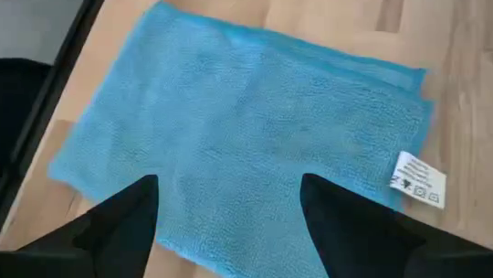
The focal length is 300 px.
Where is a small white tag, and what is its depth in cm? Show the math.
Location: (419, 180)
Edges: (413, 198), (428, 165)
Size in pixels = √((428 − 413)² + (198 − 165)²) = 36 px
Real size ≈ 2.0 cm
Depth = focal length × real size ÷ size in pixels = 300 × 2.0 ÷ 36 = 16.7 cm
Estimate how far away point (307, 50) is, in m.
0.190
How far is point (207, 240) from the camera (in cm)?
16.7
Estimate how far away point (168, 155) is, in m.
0.189
